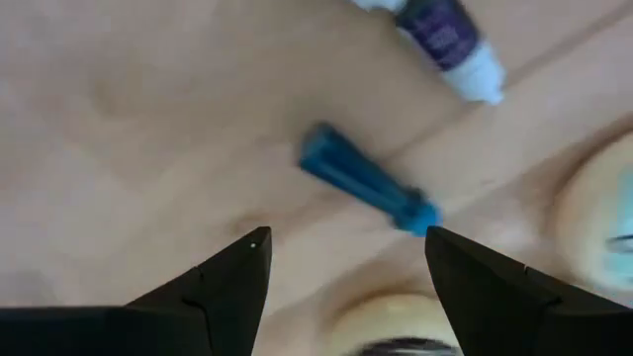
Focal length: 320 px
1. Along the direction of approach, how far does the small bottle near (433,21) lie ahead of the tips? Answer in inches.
0.6 in
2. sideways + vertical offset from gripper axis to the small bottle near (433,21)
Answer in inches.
right 1.0 in, up 2.7 in
